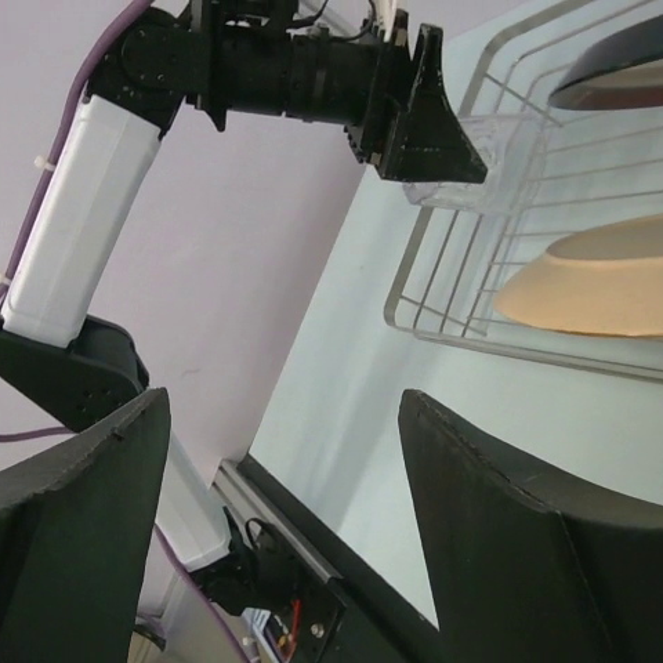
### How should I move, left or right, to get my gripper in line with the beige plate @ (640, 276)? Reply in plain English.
Right for the beige plate.

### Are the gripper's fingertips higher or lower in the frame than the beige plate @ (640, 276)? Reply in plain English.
In the frame, the gripper's fingertips appear lower than the beige plate @ (640, 276).

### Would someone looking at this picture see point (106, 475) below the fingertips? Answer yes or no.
Yes.

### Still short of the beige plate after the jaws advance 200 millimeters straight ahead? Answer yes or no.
no

